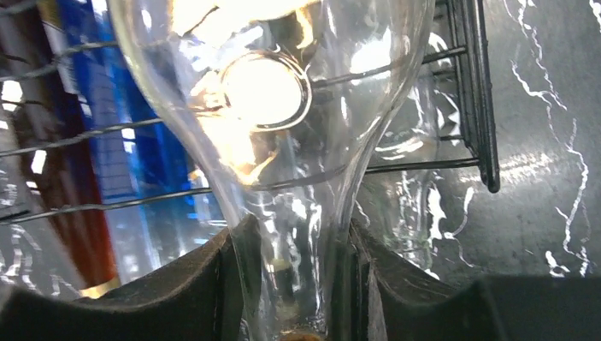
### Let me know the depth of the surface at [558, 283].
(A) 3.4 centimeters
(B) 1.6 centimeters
A

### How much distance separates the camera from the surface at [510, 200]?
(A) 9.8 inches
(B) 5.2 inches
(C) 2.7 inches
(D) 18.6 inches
A

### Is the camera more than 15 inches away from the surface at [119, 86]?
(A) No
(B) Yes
A

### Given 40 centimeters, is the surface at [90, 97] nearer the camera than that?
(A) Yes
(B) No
A

